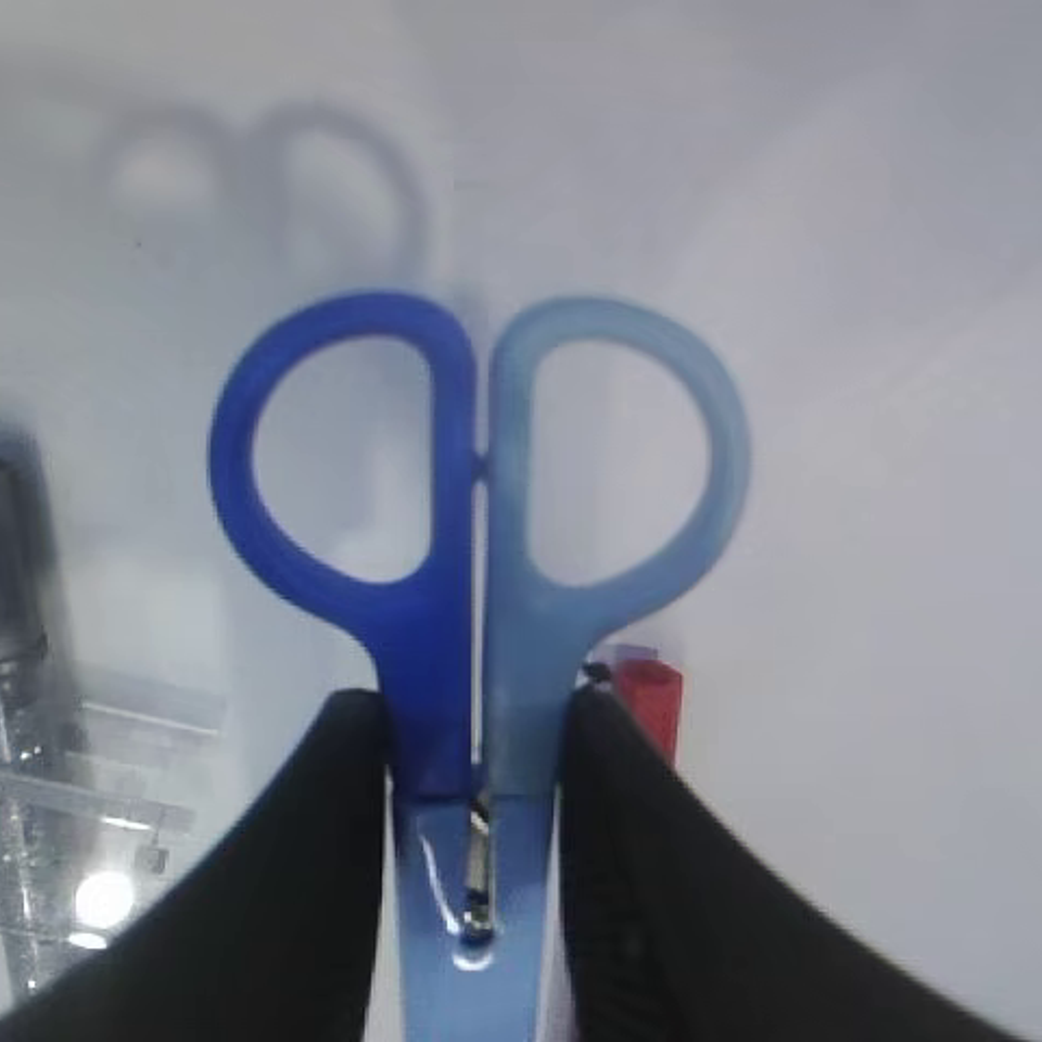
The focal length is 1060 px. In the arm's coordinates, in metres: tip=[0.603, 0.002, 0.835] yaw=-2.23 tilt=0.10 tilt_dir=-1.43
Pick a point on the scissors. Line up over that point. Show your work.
Scissors: pixel (469, 823)
Spot straight below the gripper: (475, 767)
Offset right in the picture ~ -0.001 m
Offset up in the picture ~ -0.003 m
Picture right, in the arm's axes = (cos(yaw), sin(yaw)) = (cos(-2.23), sin(-2.23)) = (-0.612, -0.790)
Picture up, in the arm's axes = (-sin(yaw), cos(yaw)) = (0.790, -0.612)
Move = offset right * picture right + offset up * picture up = -0.001 * (-0.612, -0.790) + (-0.003) * (0.790, -0.612) = (-0.002, 0.003) m
Goal = tip + move = (0.603, 0.002) + (-0.002, 0.003) = (0.601, 0.005) m
Length of the move = sqrt((-0.002)**2 + 0.003**2) = 0.004 m
Lined up to begin with (within 0.02 m)? 0.004 < 0.02, so yes
